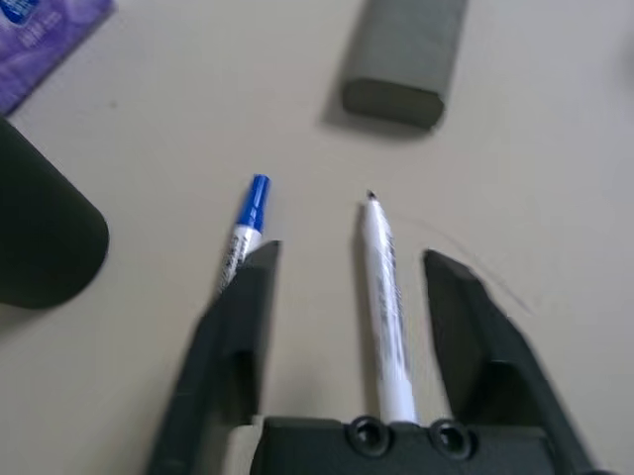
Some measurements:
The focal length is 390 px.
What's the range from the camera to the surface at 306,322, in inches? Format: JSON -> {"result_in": 7.6}
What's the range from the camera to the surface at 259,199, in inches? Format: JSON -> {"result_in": 8.3}
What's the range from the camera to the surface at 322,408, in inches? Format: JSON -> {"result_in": 6.9}
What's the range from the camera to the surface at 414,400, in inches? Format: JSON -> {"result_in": 6.9}
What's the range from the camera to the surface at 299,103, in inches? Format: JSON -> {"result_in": 9.9}
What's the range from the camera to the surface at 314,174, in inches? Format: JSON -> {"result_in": 9.0}
